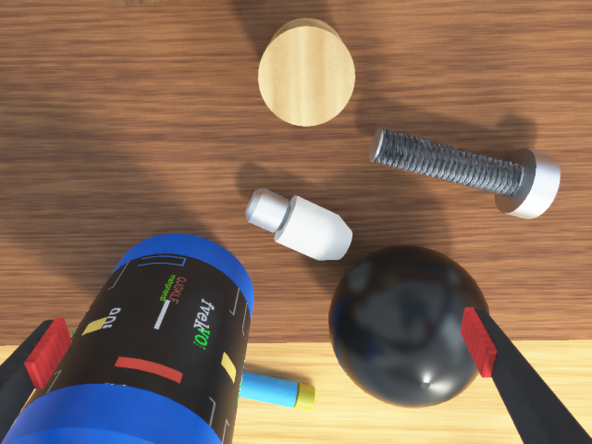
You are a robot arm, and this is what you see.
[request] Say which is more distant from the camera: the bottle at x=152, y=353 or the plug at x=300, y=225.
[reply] the plug
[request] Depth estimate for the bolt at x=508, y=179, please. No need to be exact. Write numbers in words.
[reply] fifteen centimetres
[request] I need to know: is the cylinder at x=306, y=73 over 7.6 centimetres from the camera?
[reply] yes
